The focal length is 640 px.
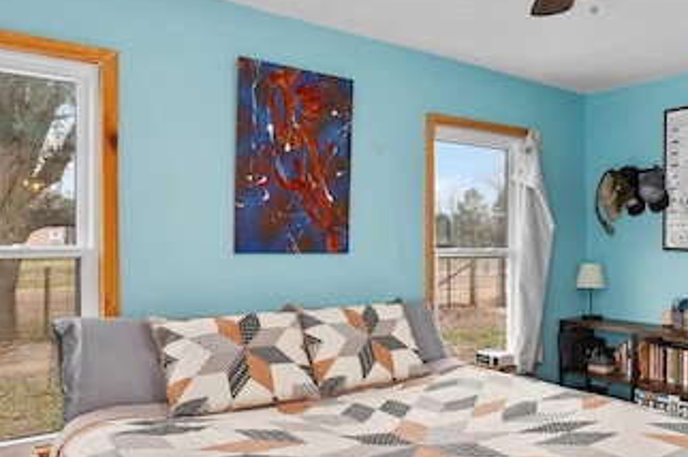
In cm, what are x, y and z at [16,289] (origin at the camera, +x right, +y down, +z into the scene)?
(-130, 25, 281)

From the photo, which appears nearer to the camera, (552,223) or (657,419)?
(657,419)

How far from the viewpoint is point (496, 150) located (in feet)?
13.7

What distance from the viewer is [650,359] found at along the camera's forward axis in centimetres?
363

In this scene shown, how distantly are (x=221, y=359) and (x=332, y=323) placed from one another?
55cm

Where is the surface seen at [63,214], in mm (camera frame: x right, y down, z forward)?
(-1150, -51, 2901)

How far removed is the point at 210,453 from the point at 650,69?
3414mm

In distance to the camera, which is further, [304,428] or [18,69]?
[18,69]

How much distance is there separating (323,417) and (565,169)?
2.81m

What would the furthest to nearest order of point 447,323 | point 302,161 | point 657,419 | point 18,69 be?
point 447,323
point 302,161
point 18,69
point 657,419

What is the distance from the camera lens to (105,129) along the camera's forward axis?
288 cm

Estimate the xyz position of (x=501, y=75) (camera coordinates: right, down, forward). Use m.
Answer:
(1.04, -0.99, 4.08)

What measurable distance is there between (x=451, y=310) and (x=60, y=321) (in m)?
2.20

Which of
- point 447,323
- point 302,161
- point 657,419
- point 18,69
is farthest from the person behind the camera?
point 447,323

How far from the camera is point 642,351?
369cm

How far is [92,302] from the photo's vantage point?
289 cm

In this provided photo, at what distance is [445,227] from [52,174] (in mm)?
2123

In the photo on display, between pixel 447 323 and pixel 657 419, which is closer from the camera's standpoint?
pixel 657 419

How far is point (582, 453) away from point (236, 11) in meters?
2.49

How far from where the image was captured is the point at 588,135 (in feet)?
14.8

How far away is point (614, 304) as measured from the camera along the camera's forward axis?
168 inches

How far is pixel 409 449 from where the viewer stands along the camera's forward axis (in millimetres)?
1970

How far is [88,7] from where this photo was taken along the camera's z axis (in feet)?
9.39
